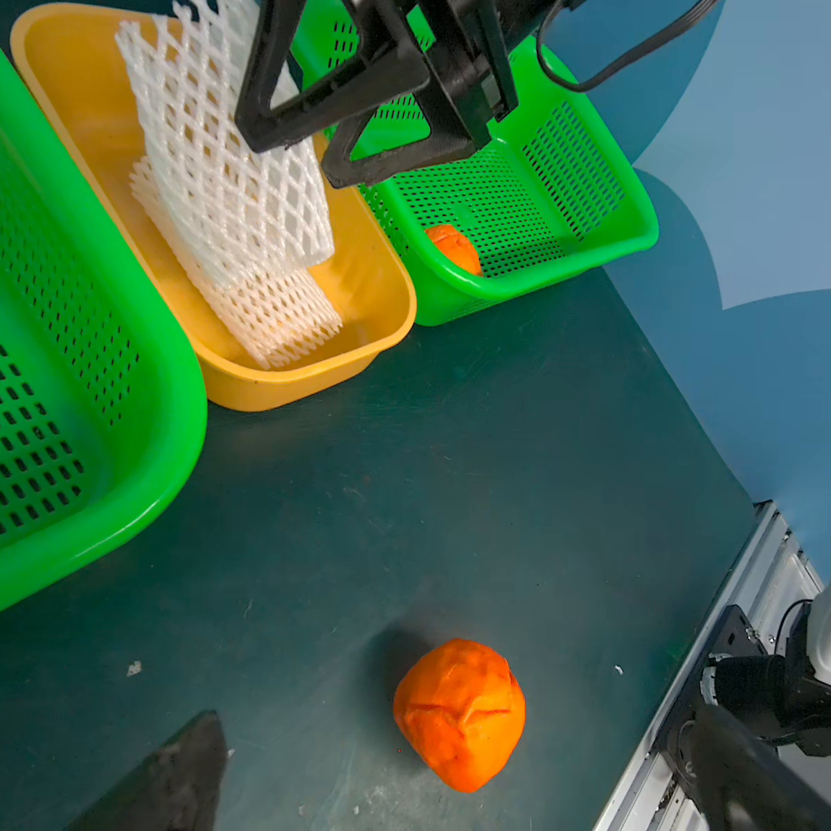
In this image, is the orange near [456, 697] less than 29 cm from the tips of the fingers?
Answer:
yes
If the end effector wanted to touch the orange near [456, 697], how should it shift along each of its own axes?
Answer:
0.2 cm to the left, then 14.4 cm down, then 10.6 cm forward
